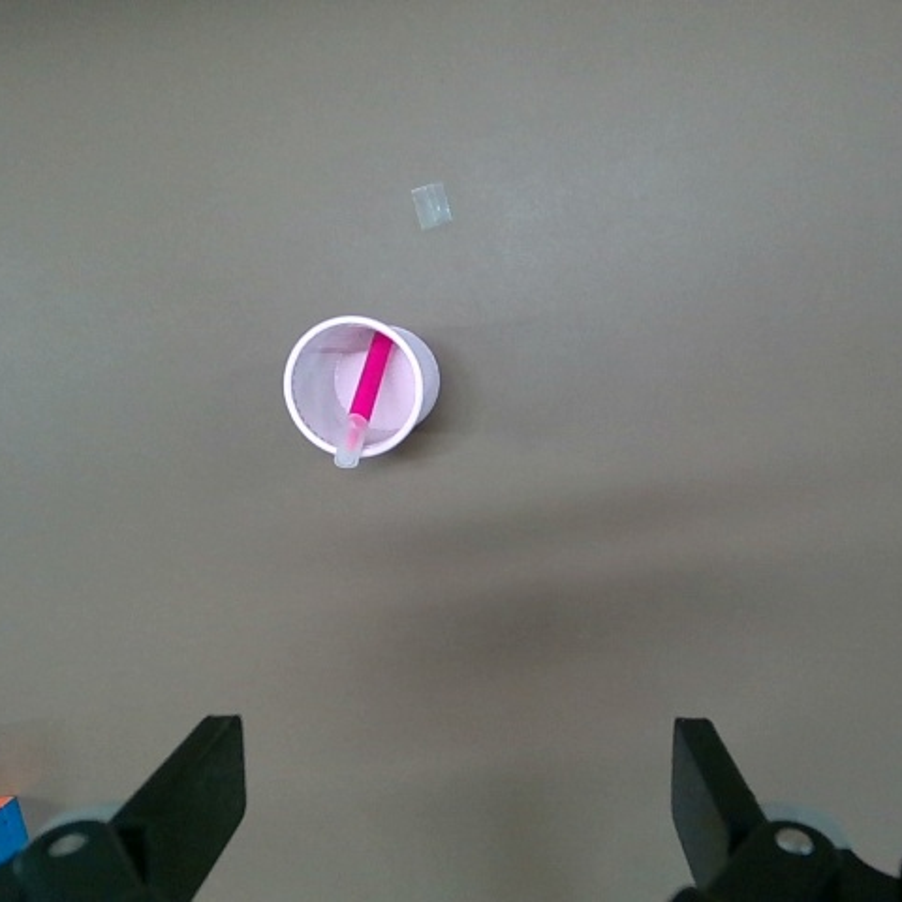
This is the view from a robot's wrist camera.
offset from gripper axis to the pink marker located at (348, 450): left 9.0 cm, up 4.2 cm
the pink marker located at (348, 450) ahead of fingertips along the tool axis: 29.9 cm
